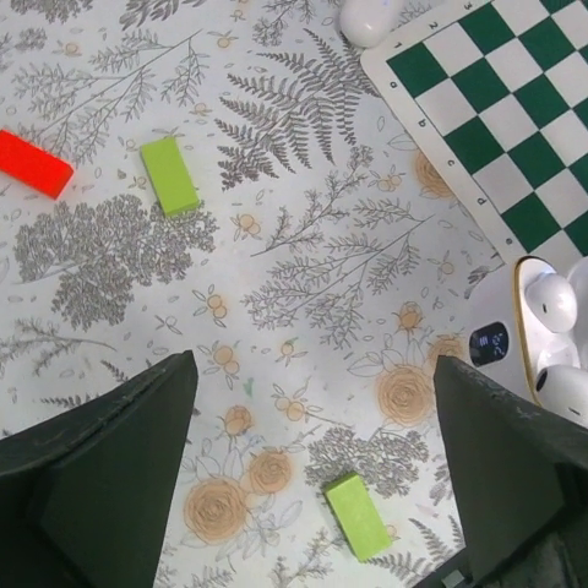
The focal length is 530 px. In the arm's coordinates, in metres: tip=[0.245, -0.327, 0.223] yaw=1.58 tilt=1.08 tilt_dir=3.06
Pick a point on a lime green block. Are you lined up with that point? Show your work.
Lime green block: pixel (349, 499)
Going straight down, the gripper lands at: (266, 388)
Error right in the image ~ 0.054 m
Error up in the image ~ -0.070 m
Image right, in the arm's axes = (cos(yaw), sin(yaw)) = (cos(1.58), sin(1.58)) = (-0.009, 1.000)
Image up, in the arm's axes = (-sin(yaw), cos(yaw)) = (-1.000, -0.009)
Move = error right * image right + error up * image up = 0.054 * (-0.009, 1.000) + (-0.070) * (-1.000, -0.009) = (0.070, 0.055) m
Target = tip + move = (0.245, -0.327) + (0.070, 0.055) = (0.315, -0.272) m
Length of the move = sqrt(0.070**2 + 0.055**2) = 0.089 m
Lined up (within 0.02 m)? 0.089 >= 0.02, so no
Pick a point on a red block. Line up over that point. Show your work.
Red block: pixel (14, 156)
Going straight down, the gripper lands at: (266, 388)
Error right in the image ~ -0.170 m
Error up in the image ~ 0.148 m
Image right, in the arm's axes = (cos(yaw), sin(yaw)) = (cos(1.58), sin(1.58)) = (-0.009, 1.000)
Image up, in the arm's axes = (-sin(yaw), cos(yaw)) = (-1.000, -0.009)
Move = error right * image right + error up * image up = -0.170 * (-0.009, 1.000) + 0.148 * (-1.000, -0.009) = (-0.146, -0.171) m
Target = tip + move = (0.245, -0.327) + (-0.146, -0.171) = (0.099, -0.498) m
Length of the move = sqrt((-0.146)**2 + (-0.171)**2) = 0.225 m
Already lined up (within 0.02 m)? 0.225 >= 0.02, so no
